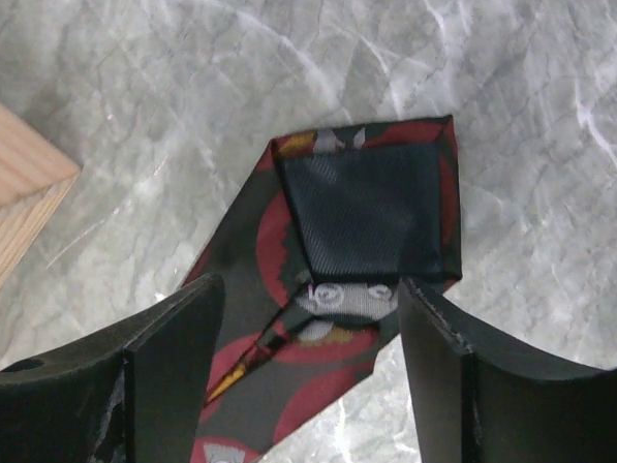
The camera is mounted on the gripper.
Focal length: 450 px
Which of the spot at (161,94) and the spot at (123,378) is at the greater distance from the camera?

the spot at (161,94)

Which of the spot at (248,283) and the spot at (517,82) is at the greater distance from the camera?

the spot at (248,283)

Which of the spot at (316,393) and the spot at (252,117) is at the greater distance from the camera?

the spot at (316,393)

